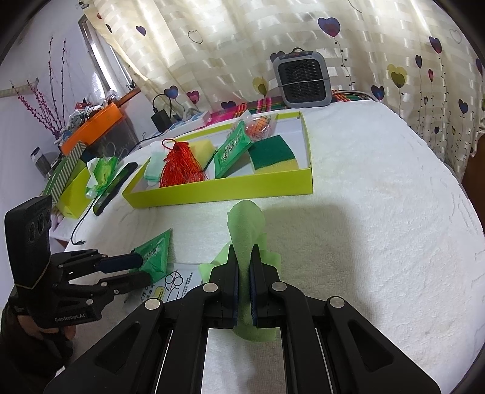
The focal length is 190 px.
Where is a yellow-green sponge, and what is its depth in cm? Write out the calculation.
Position in the image: (272, 155)
Opposite edges: (251, 161), (291, 151)
Apparent size = sqrt((291 - 251)**2 + (161 - 151)**2) = 41 px
Real size ~ 4.7 cm
Depth = focal length * real size / apparent size = 190 * 4.7 / 41 = 21.8 cm
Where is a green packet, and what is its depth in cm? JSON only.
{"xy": [238, 142], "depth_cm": 22.8}
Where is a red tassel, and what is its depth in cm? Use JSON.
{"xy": [182, 168], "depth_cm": 25.2}
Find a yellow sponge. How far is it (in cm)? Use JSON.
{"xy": [202, 149], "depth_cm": 27.1}
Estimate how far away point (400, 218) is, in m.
0.13
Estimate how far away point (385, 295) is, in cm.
9.3
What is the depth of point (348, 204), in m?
0.16
